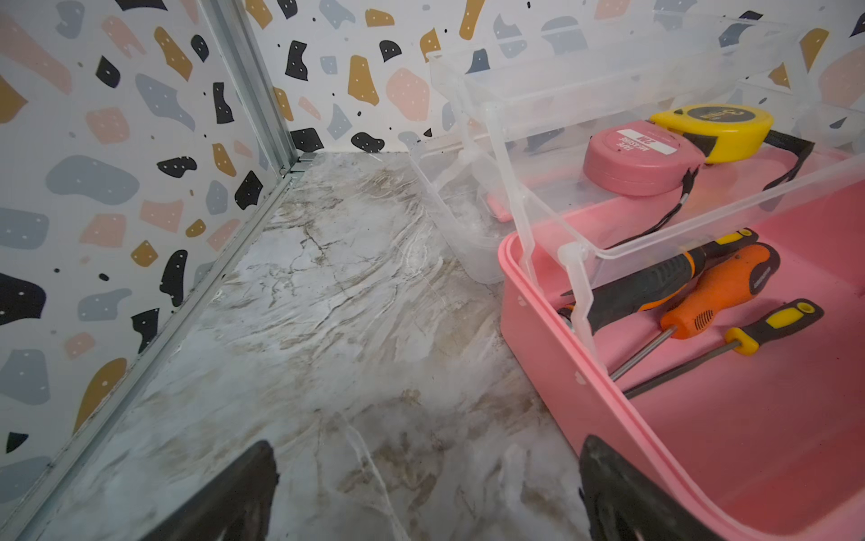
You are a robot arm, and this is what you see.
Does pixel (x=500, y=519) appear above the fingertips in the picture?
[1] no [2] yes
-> [1]
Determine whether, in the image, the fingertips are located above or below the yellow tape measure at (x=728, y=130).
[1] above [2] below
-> [2]
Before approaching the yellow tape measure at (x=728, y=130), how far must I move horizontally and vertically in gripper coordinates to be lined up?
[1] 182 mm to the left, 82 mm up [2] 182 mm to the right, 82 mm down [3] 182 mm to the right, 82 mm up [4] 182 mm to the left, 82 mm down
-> [3]
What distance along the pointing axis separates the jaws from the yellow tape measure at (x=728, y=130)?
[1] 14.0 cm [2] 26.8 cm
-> [1]
